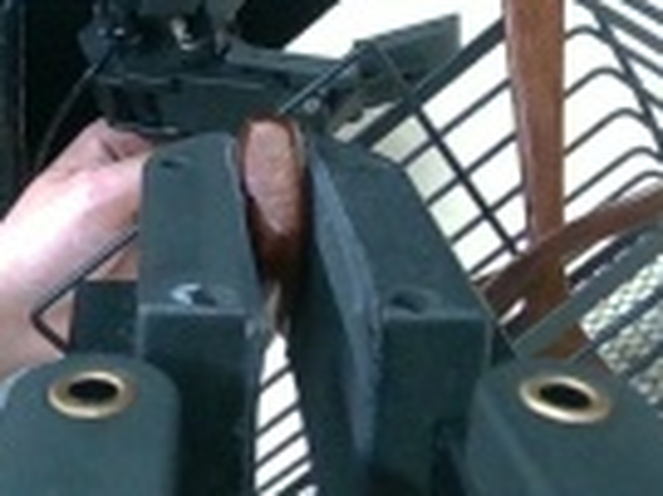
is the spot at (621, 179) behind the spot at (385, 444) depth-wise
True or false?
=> True
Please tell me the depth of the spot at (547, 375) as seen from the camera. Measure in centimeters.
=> 7.6
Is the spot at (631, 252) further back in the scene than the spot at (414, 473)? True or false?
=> True
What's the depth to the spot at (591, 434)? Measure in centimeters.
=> 7.0
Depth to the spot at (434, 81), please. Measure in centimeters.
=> 36.2
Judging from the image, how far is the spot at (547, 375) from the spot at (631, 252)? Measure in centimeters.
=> 15.4
